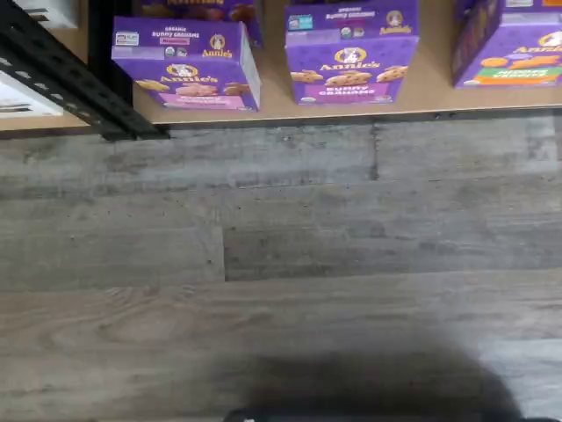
How long would a straight line from the spot at (387, 385) to the point at (272, 106) be? Answer in centimetres. Answer in a sentence.
=> It comes to 43.3 cm.
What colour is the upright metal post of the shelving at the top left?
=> The post is black.
How far off is the spot at (342, 224) from the spot at (174, 316)? Answer in centimetres. Tell me briefly.
=> Close to 29.1 cm.
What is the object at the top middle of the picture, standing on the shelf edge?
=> It is a box of Annie's Bunny Grahams.
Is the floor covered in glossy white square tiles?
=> No, the floor is made of greyish wood-look planks.
Taking depth into account, what's the distance between the spot at (451, 364) and the spot at (76, 408)? Answer in centimetres. Tell me briefly.
=> Estimated: 55.6 cm.
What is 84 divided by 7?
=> 84 divided by 7 is 12.
Find the distance between the point at (272, 106) and the camera. Answer in centimetres. Answer in a sentence.
=> The camera is 75.6 cm from the point at (272, 106).
